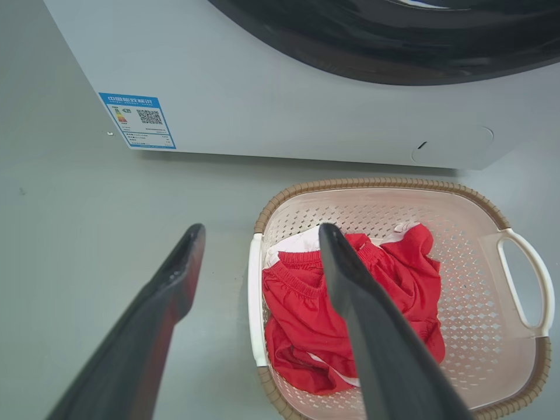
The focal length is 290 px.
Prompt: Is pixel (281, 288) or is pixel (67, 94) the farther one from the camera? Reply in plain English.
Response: Probably pixel (67, 94).

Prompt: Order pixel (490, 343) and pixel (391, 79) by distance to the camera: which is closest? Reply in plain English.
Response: Pixel (391, 79), I think.

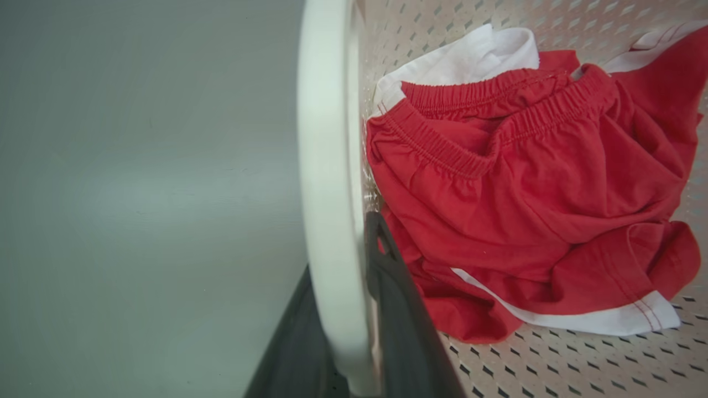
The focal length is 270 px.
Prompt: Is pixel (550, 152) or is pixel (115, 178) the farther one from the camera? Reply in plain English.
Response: Probably pixel (115, 178).

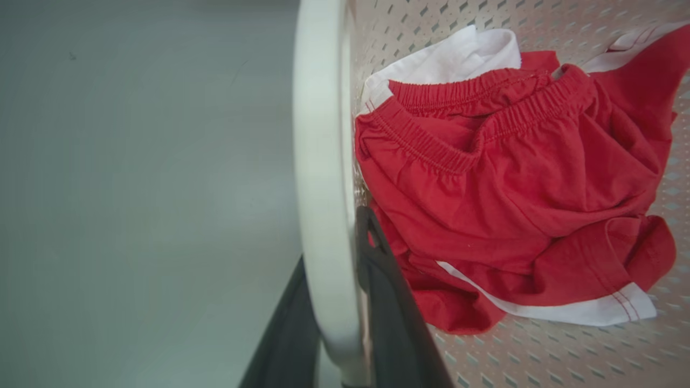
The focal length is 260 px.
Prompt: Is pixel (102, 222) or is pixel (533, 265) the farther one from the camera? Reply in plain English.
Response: Probably pixel (102, 222).

